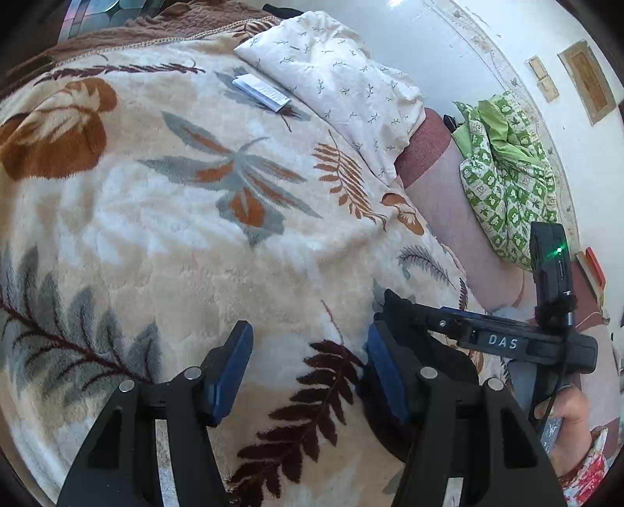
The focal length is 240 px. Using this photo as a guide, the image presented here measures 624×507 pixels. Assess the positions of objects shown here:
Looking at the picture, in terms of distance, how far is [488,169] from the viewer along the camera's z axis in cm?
42.7

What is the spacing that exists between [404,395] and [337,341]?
0.125 metres

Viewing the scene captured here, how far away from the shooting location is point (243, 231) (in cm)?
15.2

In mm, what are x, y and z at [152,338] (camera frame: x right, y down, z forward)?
(-79, 38, 96)

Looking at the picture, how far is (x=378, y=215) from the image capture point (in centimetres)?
32.1

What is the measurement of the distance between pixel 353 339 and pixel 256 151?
0.671 feet

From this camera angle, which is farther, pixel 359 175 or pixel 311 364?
pixel 359 175

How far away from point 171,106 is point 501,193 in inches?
27.21

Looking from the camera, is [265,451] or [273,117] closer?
[265,451]

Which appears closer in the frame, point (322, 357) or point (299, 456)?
point (299, 456)

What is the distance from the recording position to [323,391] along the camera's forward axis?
15.2 centimetres

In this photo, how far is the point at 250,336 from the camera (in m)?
0.111

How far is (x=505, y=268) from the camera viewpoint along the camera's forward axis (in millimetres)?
589

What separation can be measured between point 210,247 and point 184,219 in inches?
0.98

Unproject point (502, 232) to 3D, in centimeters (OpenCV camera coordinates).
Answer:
(52.2, -8.1, 49.8)

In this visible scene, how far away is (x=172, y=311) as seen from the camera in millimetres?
107

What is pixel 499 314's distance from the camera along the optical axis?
0.637 meters

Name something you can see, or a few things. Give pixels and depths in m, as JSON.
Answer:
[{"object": "reddish headboard cushion", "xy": [441, 187], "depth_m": 0.518}, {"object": "green checked cloth", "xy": [503, 176], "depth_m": 0.459}, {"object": "small white booklet", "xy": [261, 91], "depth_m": 0.275}, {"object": "pants", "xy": [378, 413], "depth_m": 0.177}, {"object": "white patterned pillow", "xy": [335, 78], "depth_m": 0.328}]
